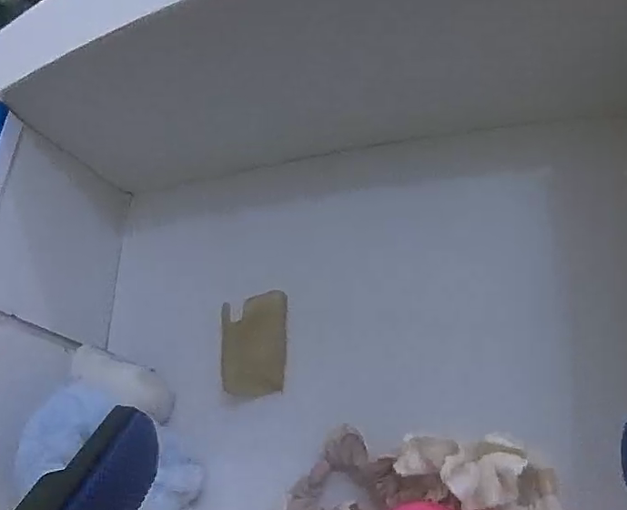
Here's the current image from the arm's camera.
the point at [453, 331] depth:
9.2 inches.
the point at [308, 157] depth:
12.0 inches.
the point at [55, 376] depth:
11.3 inches.
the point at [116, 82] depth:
10.0 inches.
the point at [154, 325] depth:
12.3 inches.
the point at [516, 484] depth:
6.7 inches.
